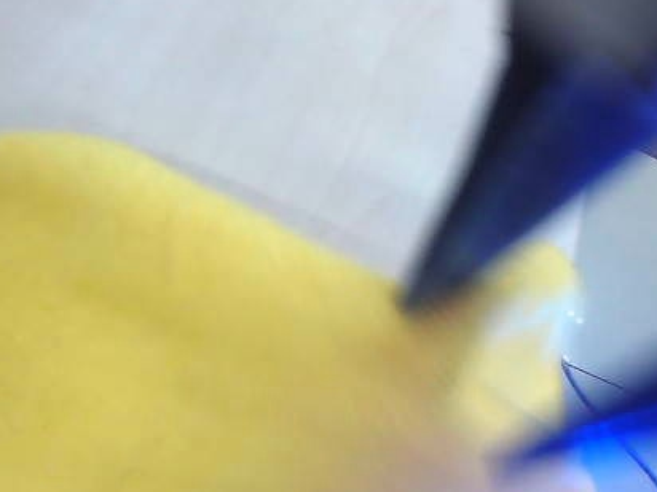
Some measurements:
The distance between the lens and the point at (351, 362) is 27.7 cm.
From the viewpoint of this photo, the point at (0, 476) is 22.3 cm away.
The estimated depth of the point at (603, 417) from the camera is 12.7 cm.
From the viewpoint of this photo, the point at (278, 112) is 34.9 cm away.
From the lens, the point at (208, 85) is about 34.4 cm away.
